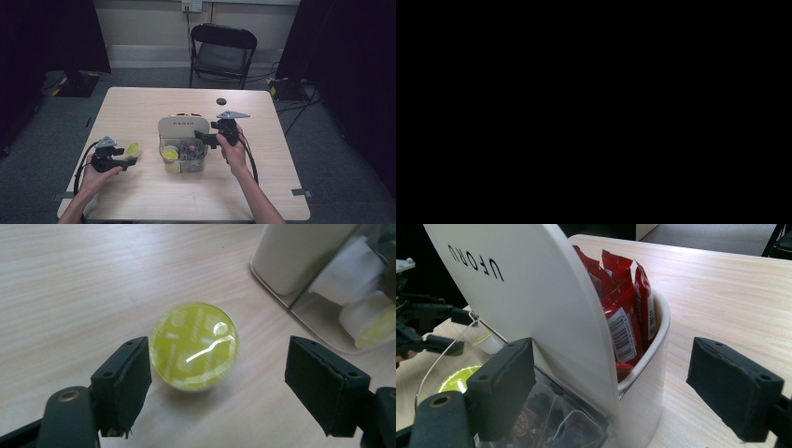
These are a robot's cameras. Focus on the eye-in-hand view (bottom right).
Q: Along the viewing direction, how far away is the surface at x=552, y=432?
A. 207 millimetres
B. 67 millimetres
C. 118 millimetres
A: C. 118 millimetres
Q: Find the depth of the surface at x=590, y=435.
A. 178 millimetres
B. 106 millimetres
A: B. 106 millimetres
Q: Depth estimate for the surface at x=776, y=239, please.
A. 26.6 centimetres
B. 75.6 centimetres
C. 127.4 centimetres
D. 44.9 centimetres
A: B. 75.6 centimetres
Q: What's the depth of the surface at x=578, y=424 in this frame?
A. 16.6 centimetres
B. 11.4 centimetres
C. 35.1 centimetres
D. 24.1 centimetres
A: B. 11.4 centimetres
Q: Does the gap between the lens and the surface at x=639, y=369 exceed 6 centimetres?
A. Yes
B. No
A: A. Yes
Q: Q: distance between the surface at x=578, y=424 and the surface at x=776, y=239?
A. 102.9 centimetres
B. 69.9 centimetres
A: A. 102.9 centimetres
